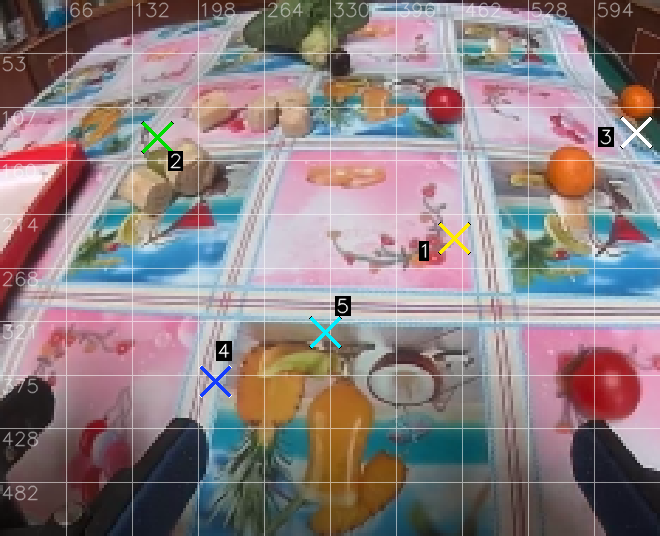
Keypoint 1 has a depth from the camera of 24.6 centimetres.
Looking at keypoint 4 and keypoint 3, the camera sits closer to keypoint 4.
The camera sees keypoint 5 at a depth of 21.2 centimetres.
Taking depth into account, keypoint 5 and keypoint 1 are 9.5 centimetres apart.
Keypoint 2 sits 36.7 centimetres from the camera.
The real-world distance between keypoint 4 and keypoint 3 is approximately 40.2 centimetres.
